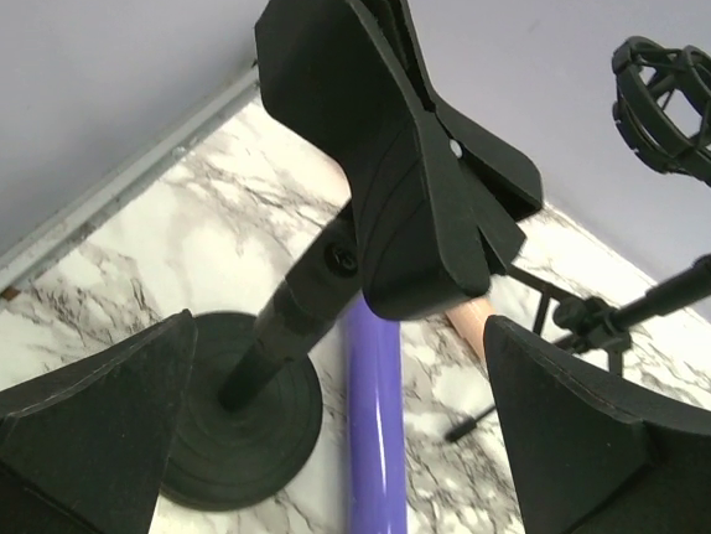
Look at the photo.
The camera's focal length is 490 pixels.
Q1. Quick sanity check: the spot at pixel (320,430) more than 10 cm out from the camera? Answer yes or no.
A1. yes

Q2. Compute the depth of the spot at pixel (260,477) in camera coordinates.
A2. 25.6 cm.

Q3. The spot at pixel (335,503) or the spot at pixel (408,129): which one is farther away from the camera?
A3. The spot at pixel (335,503) is deeper.

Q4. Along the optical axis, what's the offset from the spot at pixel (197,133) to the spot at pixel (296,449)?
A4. Close to -10.2 cm.

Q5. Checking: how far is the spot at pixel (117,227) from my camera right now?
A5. I'd estimate 30.3 cm.

